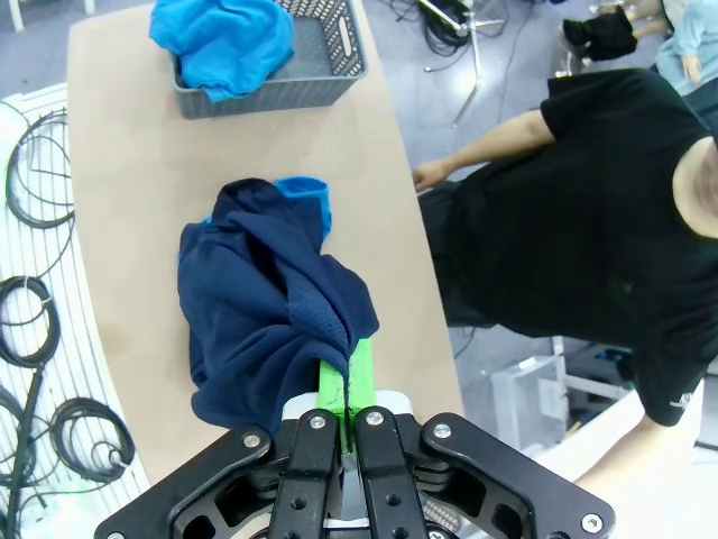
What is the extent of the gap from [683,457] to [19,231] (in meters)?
2.28

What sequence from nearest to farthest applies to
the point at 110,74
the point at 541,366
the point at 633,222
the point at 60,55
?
the point at 633,222, the point at 110,74, the point at 60,55, the point at 541,366

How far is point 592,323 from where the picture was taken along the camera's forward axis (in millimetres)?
569

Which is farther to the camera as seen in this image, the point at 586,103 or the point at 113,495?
the point at 113,495

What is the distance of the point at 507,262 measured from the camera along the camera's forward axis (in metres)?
0.69

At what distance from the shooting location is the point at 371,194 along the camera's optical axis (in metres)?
0.72

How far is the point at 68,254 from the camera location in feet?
2.12

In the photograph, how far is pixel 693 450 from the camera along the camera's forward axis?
124.1cm

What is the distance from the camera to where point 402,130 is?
1730 mm

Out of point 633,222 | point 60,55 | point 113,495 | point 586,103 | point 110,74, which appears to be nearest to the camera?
point 633,222

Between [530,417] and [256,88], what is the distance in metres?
2.03

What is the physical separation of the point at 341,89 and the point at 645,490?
1.58 meters

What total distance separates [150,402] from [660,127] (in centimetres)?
84.0

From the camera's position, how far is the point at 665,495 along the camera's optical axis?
3.776ft

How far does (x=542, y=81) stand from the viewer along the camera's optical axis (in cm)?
210.2

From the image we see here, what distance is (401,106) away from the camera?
5.678 feet

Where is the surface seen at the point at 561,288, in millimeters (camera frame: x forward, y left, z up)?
(598, -322, -13)

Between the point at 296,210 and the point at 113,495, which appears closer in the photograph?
the point at 296,210

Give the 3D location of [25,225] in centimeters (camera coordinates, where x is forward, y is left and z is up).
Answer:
(60.4, 65.3, 10.7)

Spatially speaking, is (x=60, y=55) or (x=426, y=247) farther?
(x=60, y=55)

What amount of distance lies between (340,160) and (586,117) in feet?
1.38

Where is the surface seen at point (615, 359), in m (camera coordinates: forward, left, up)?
(1.794, -1.320, -0.412)

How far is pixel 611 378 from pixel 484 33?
1976 mm
